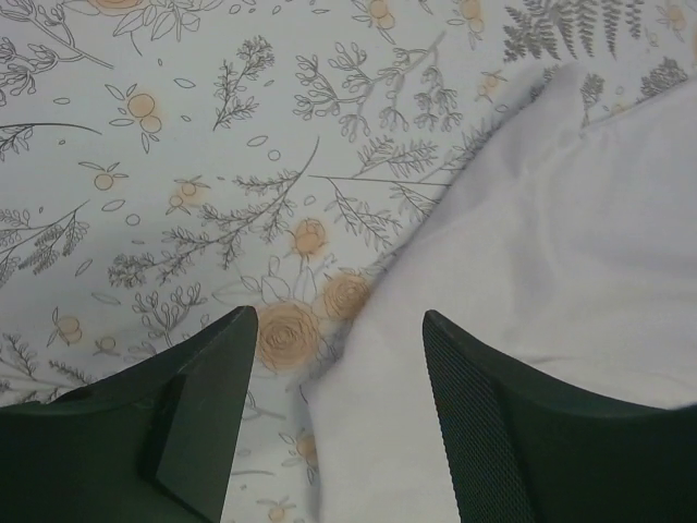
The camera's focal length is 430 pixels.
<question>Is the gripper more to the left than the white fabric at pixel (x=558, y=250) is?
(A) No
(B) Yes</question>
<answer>B</answer>
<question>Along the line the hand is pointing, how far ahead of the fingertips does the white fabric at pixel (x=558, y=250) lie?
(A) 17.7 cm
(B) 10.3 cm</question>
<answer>B</answer>
